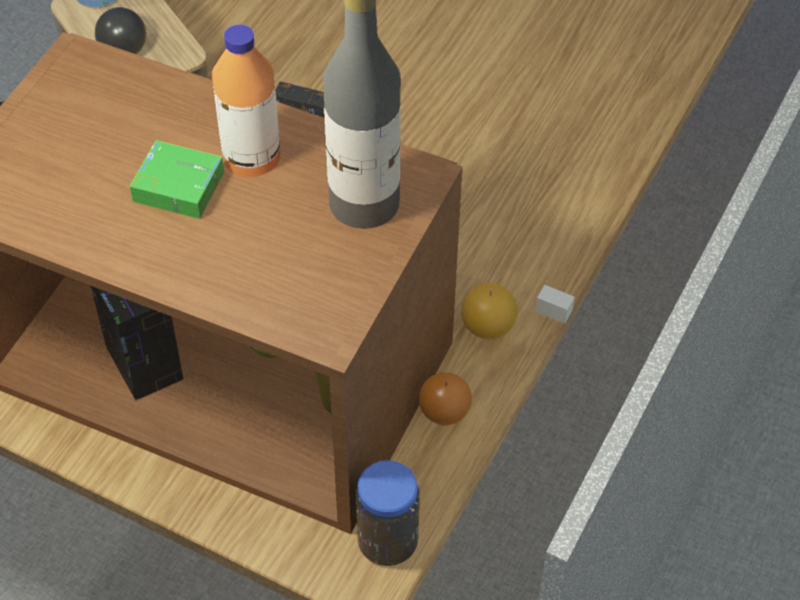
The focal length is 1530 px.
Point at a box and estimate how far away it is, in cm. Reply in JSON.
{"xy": [177, 179], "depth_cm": 163.2}
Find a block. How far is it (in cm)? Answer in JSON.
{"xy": [554, 304], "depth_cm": 194.6}
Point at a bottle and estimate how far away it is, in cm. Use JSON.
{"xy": [246, 106], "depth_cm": 158.3}
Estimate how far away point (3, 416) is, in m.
1.875
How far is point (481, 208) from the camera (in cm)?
208.0
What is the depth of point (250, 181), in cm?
166.6
